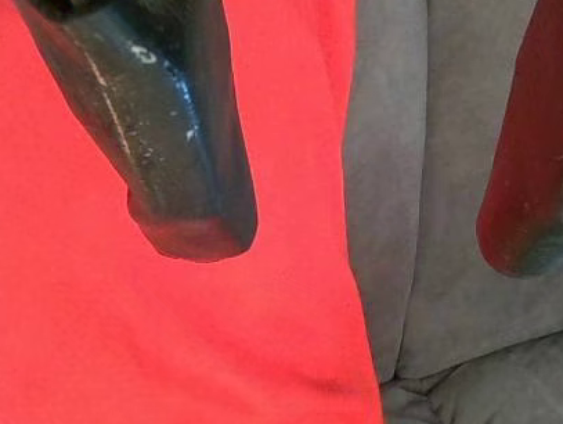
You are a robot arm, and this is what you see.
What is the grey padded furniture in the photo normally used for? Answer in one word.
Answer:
Sitting
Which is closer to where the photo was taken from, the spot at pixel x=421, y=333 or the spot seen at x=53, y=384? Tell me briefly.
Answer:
The spot seen at x=53, y=384, it seems.
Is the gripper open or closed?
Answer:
Open
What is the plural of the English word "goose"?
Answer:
Geese
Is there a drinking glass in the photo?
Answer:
No, there isn't.
